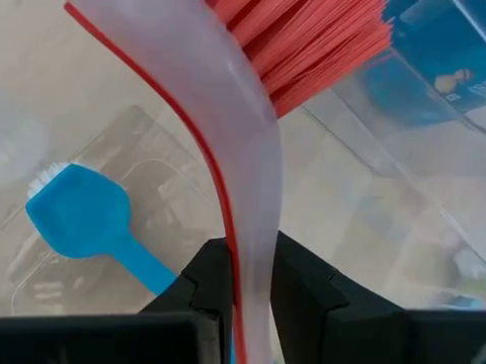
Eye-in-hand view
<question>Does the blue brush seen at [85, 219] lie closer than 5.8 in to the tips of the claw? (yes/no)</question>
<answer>Yes</answer>
